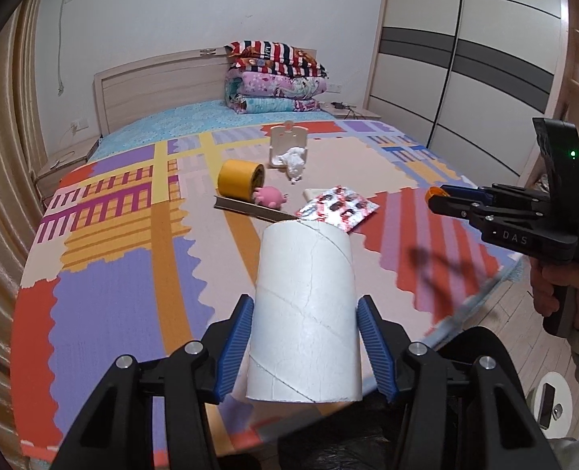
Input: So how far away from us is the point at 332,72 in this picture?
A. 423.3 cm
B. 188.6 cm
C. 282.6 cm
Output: B.
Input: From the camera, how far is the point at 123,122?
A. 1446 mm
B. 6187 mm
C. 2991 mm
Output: A.
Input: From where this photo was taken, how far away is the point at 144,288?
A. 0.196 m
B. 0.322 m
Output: A.
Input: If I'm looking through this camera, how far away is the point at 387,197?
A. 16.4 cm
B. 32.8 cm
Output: B.
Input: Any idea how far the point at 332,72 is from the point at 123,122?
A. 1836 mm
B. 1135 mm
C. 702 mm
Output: A.
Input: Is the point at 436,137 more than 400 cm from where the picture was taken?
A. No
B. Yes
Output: A.
